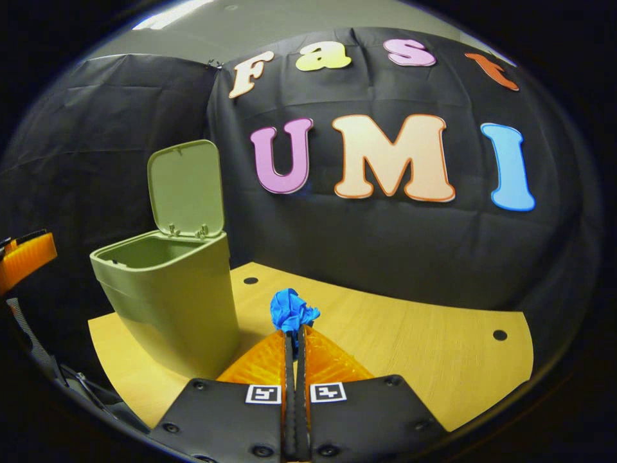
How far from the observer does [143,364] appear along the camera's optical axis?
0.257 meters

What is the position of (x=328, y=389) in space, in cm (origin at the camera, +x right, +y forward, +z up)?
(0.9, 5.8, -6.7)

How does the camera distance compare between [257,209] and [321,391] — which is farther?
[257,209]

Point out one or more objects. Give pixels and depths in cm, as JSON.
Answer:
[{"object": "bin", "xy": [173, 296], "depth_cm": 19.9}, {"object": "crumpled blue paper", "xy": [291, 310], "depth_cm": 14.7}, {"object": "wooden table", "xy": [418, 360], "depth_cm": 31.8}]

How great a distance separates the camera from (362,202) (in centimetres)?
61.1

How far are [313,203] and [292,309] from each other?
58.0cm

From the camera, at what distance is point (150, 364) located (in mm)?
265

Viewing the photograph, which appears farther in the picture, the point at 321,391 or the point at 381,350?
the point at 381,350

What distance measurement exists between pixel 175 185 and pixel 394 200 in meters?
0.538

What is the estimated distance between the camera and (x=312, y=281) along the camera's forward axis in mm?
721

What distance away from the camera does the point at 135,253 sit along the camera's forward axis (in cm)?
30.2

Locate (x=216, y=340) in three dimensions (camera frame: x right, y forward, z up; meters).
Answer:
(-0.154, 0.289, -0.207)

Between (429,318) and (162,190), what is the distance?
2.377 ft

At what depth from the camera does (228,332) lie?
334mm

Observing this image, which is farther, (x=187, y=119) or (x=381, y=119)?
(x=187, y=119)

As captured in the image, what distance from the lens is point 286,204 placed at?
0.758 metres

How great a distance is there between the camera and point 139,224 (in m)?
0.733

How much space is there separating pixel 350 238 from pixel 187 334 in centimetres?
54.1
